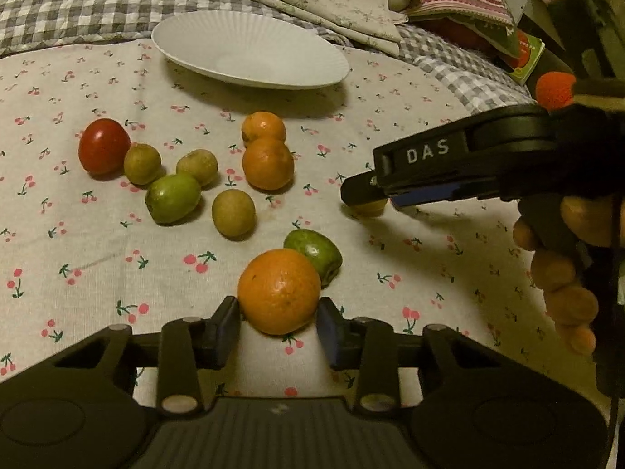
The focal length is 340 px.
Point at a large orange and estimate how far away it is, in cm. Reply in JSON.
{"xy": [278, 287], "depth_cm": 14.3}
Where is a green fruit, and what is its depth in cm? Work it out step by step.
Position in the image: (327, 259)
Endpoints: (294, 230), (335, 273)
Apparent span = √((335 - 294)² + (273 - 230)²) = 59 px
Real span ≈ 3.4 cm
Depth = focal length × real span / apparent span = 340 × 3.4 / 59 = 19.6 cm
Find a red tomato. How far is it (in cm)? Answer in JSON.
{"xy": [105, 142], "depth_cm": 19.1}
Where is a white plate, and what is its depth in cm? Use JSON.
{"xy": [238, 48], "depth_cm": 36.8}
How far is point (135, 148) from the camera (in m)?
0.20
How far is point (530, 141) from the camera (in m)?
0.09
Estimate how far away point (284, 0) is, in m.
0.41
